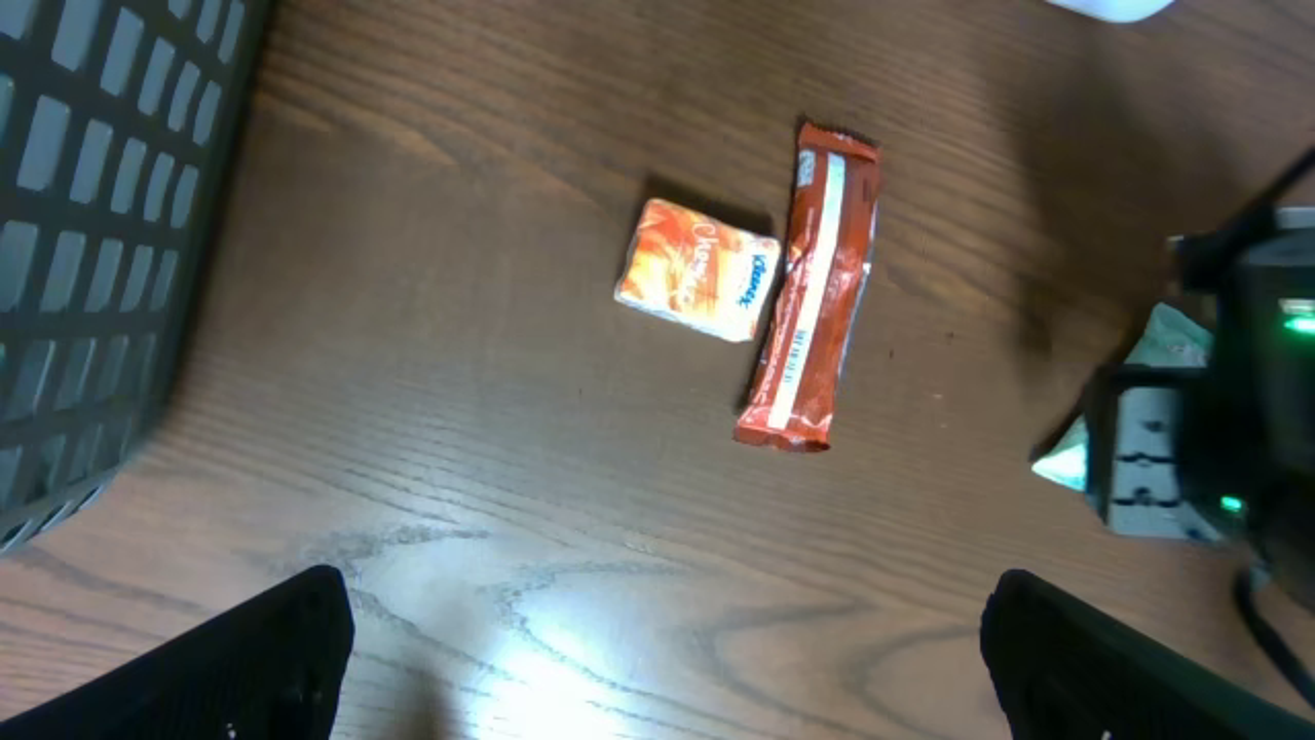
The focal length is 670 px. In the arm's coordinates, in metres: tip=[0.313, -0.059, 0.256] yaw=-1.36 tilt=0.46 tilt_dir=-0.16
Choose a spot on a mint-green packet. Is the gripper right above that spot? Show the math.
Mint-green packet: pixel (1176, 342)
Where the gripper would land: (574, 419)
Gap right in the picture ≈ 0.351 m
Gap up in the picture ≈ 0.045 m
Picture right, in the arm's axes = (cos(yaw), sin(yaw)) = (cos(-1.36), sin(-1.36)) = (0.209, -0.978)
Picture up, in the arm's axes = (-sin(yaw), cos(yaw)) = (0.978, 0.209)
Move = gap right × picture right + gap up × picture up = 0.351 × (0.209, -0.978) + 0.045 × (0.978, 0.209) = (0.117, -0.334) m
Target = tip + move = (0.313, -0.059) + (0.117, -0.334) = (0.430, -0.393) m
Distance to move = √(0.117² + (-0.334)²) = 0.354 m
Lined up (within 0.02 m)? 0.354 ≥ 0.02, so no
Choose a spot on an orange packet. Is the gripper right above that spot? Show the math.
Orange packet: pixel (787, 414)
Where the gripper would land: (574, 419)
Gap right in the picture ≈ 0.108 m
Gap up in the picture ≈ 0.004 m
Picture right, in the arm's axes = (cos(yaw), sin(yaw)) = (cos(-1.36), sin(-1.36)) = (0.209, -0.978)
Picture up, in the arm's axes = (-sin(yaw), cos(yaw)) = (0.978, 0.209)
Move = gap right × picture right + gap up × picture up = 0.108 × (0.209, -0.978) + 0.004 × (0.978, 0.209) = (0.026, -0.105) m
Target = tip + move = (0.313, -0.059) + (0.026, -0.105) = (0.339, -0.164) m
Distance to move = √(0.026² + (-0.105)²) = 0.108 m
Lined up (within 0.02 m)? 0.108 ≥ 0.02, so no
